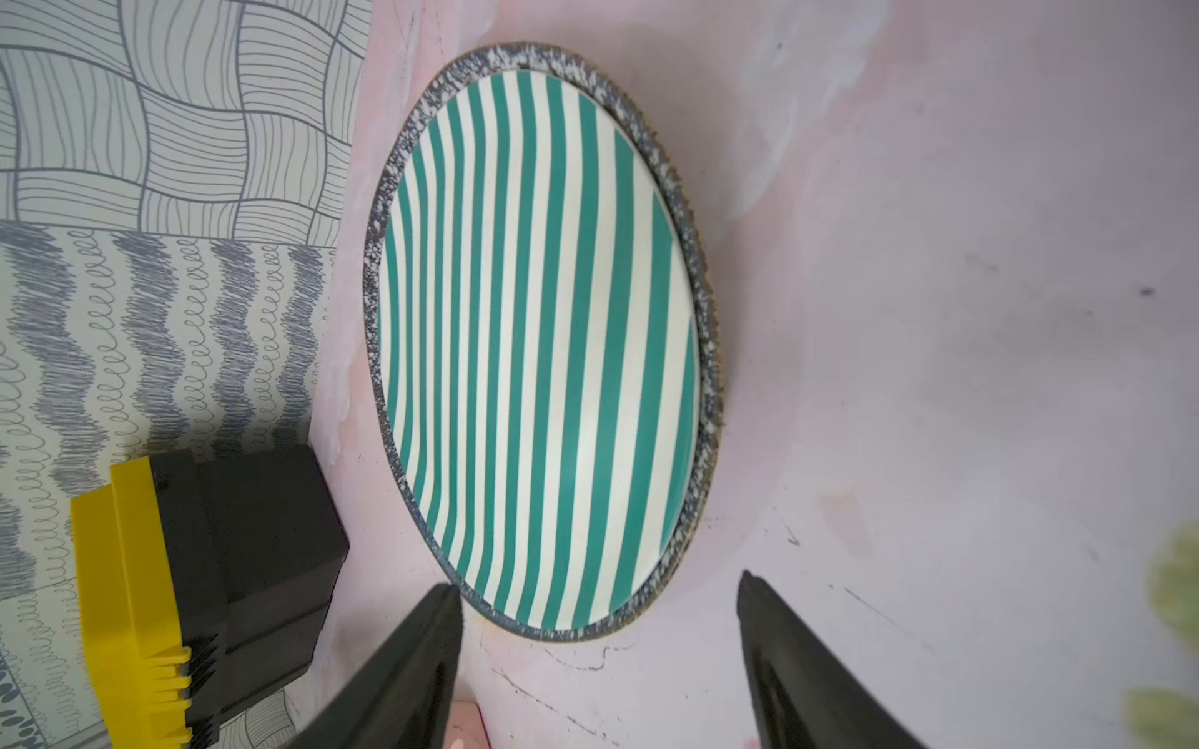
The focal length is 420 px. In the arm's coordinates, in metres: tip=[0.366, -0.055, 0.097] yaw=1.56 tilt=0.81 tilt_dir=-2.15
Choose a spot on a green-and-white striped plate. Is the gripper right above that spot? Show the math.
Green-and-white striped plate: at (534, 365)
Spot straight below the gripper: (742, 502)
Offset right in the picture ≈ -0.095 m
Offset up in the picture ≈ 0.043 m
Picture right, in the arm's axes = (cos(yaw), sin(yaw)) = (cos(1.56), sin(1.56)) = (0.011, 1.000)
Picture up, in the arm's axes = (-sin(yaw), cos(yaw)) = (-1.000, 0.011)
Move = offset right × picture right + offset up × picture up = -0.095 × (0.011, 1.000) + 0.043 × (-1.000, 0.011) = (-0.044, -0.095) m
New position = tip + move = (0.366, -0.055) + (-0.044, -0.095) = (0.322, -0.150) m
Distance to move = √((-0.044)² + (-0.095)²) = 0.105 m
Lined up (within 0.02 m)? 0.105 ≥ 0.02, so no
